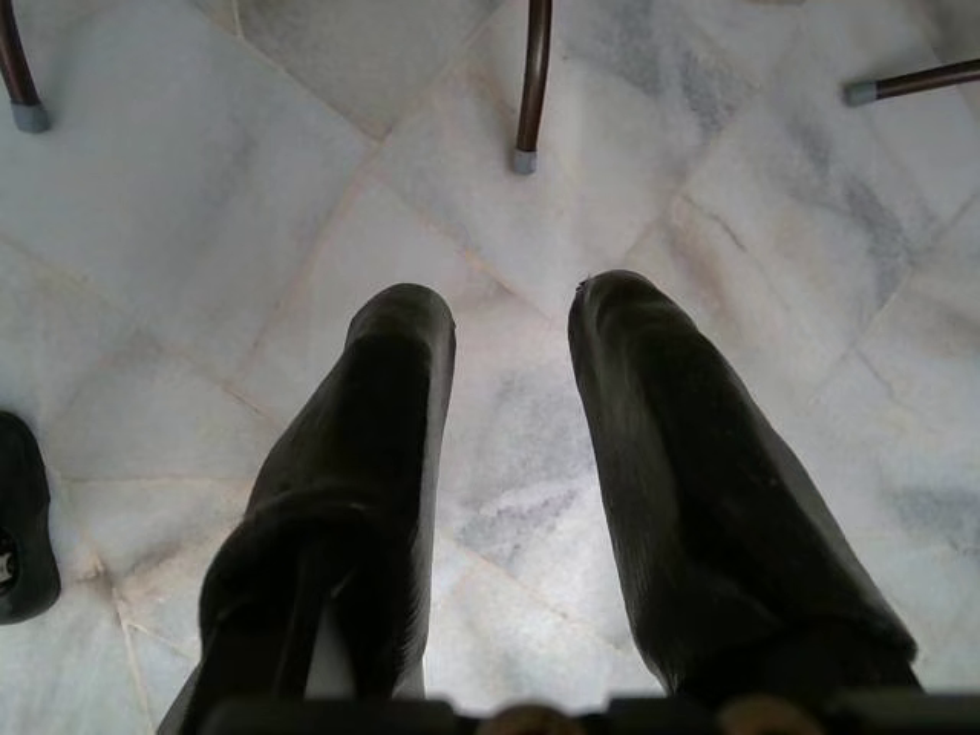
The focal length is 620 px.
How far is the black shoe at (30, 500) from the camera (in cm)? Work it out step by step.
Real size ~ 17.3 cm
Opposite edges: (30, 432), (30, 617)
Size in the image = 617 - 432 = 185 px
Distance = focal length * real size / size in the image = 620 * 17.3 / 185 = 58.0 cm
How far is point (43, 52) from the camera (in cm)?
58.7
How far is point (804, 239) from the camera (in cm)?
70.4
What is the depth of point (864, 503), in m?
0.72
